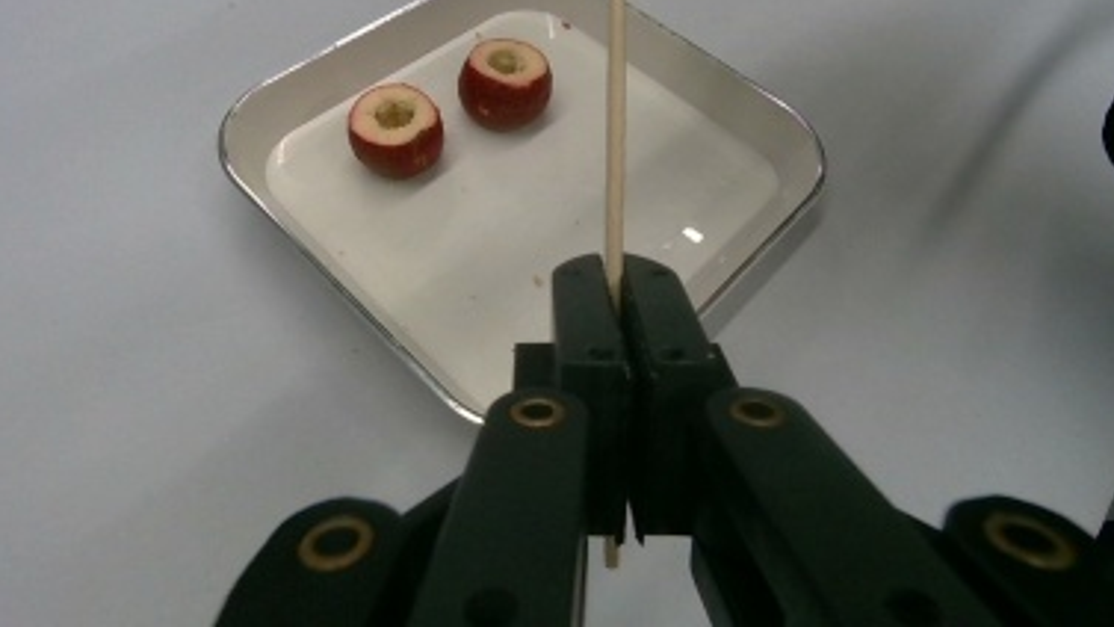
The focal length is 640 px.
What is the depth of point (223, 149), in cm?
18.9
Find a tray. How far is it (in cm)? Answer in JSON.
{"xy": [441, 246], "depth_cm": 19.6}
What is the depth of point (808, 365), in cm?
18.6
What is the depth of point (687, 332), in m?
0.086
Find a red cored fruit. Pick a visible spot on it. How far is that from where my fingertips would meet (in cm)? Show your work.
Where the fingertips would meet: at (598, 314), depth ≈ 11.4 cm
Red cored fruit: at (394, 116), depth ≈ 20.6 cm
Ahead = object depth - fingertip depth = 20.6 - 11.4 = 9.2 cm
Right of the fingertips ≈ -5.8 cm
Down from the fingertips ≈ -5.7 cm
Distance = √(ahead² + right² + down²) = √(9.2² + (-5.8)² + (-5.7)²) = 12.3 cm
